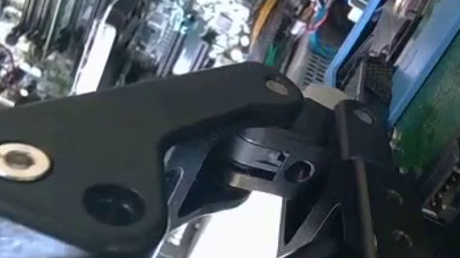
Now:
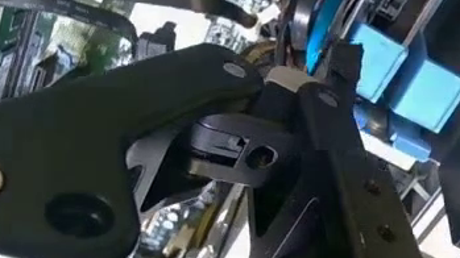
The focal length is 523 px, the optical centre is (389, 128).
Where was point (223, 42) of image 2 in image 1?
out of view
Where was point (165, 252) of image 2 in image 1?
hidden
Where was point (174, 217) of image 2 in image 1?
hidden
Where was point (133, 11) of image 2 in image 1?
out of view
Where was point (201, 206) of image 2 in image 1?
hidden
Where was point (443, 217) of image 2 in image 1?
hidden
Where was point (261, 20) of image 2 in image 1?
out of view
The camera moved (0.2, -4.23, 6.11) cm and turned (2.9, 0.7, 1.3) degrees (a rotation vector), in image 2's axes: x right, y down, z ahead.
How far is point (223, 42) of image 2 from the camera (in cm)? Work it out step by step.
Same point in image 1: out of view, so can't triangulate
Estimated depth ≈ 33.8 cm
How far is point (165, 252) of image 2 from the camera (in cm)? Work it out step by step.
Same point in image 1: hidden, so can't triangulate
Estimated depth ≈ 39.6 cm
